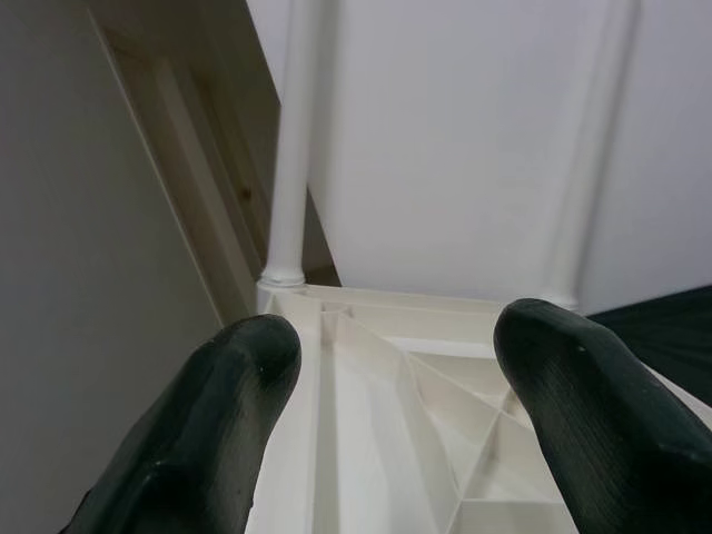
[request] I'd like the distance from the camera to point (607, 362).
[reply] Approximately 2.7 inches.
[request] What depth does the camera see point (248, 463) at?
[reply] Approximately 3.1 inches.
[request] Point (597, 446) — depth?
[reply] Approximately 2.6 inches.
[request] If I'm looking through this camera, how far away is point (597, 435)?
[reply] Approximately 2.6 inches.
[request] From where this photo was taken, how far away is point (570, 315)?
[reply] Approximately 3.3 inches.
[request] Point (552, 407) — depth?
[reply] Approximately 3.1 inches.
